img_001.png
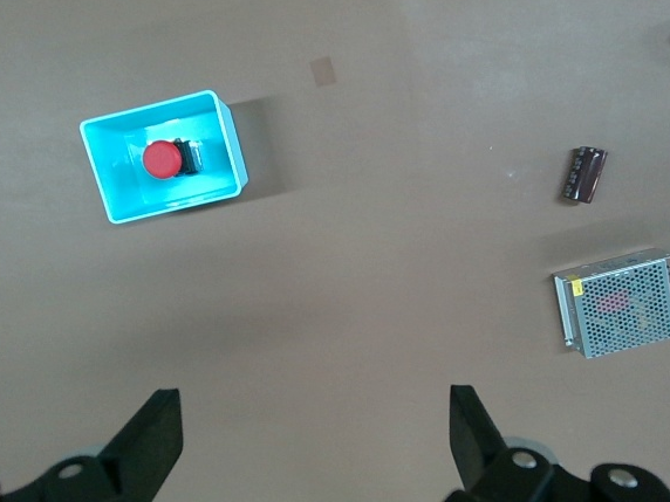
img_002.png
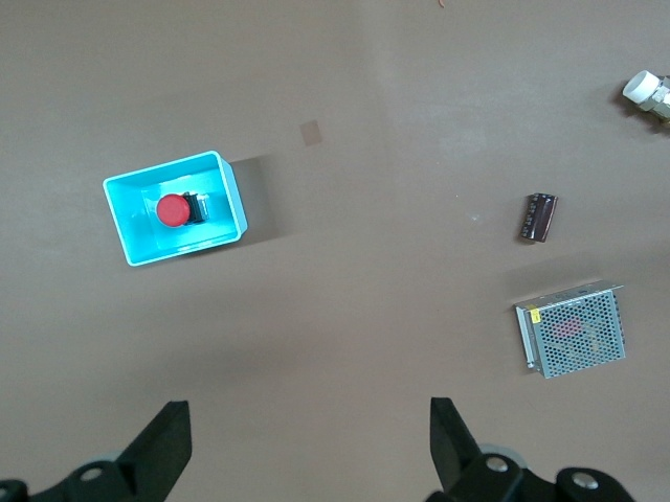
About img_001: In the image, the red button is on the left.
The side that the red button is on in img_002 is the left.
